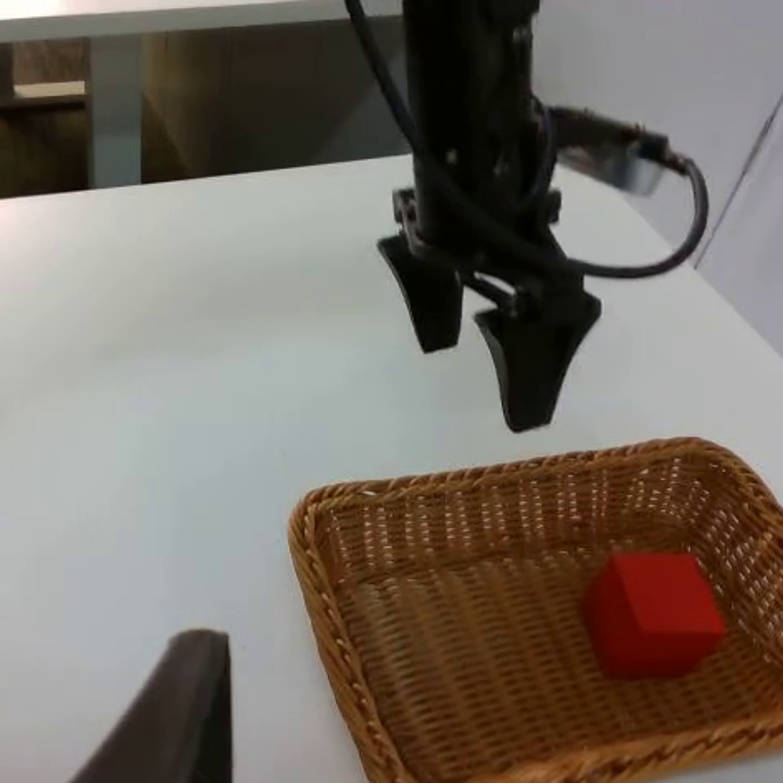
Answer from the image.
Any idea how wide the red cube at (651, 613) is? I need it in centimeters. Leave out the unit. 7.2
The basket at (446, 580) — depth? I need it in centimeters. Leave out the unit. 60.1
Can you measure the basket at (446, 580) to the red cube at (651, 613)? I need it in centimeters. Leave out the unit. 11.7
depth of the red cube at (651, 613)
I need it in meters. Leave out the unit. 0.535
